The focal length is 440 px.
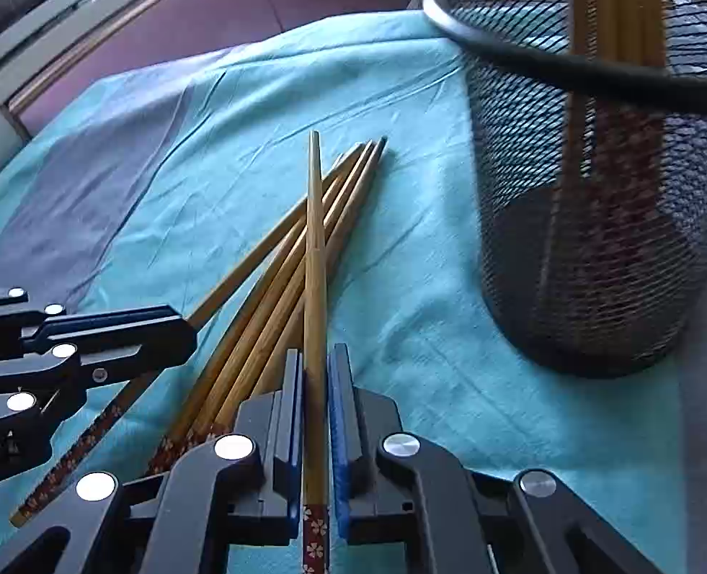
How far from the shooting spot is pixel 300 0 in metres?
1.06

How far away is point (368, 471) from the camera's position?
0.08 m

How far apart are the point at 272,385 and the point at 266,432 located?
4.8 centimetres

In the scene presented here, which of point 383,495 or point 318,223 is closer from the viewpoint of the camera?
point 383,495

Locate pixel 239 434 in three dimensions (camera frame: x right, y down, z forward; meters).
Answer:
(-0.024, 0.032, 0.089)

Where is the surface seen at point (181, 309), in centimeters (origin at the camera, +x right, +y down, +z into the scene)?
(-7.1, 1.0, 17.6)

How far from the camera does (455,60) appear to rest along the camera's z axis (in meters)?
0.22

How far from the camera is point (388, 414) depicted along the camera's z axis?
9.6 centimetres

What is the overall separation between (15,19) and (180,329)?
33.77 inches

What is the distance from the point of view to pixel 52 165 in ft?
1.00

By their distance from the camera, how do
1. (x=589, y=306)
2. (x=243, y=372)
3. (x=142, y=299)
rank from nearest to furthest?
1. (x=589, y=306)
2. (x=243, y=372)
3. (x=142, y=299)

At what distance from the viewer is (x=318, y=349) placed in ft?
0.41

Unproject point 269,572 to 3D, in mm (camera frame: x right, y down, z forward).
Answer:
(-22, 83, 107)

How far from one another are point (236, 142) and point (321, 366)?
0.17m

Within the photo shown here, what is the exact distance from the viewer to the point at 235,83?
0.27m

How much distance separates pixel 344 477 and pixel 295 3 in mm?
1271

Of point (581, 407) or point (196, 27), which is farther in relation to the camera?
point (196, 27)

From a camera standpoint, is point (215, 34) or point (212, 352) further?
point (215, 34)

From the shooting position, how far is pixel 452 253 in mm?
157

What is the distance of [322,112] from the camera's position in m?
0.23

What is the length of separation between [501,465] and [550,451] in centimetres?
1.4

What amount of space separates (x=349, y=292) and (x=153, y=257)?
105 millimetres

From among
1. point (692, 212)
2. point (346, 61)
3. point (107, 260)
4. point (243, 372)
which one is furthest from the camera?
point (346, 61)
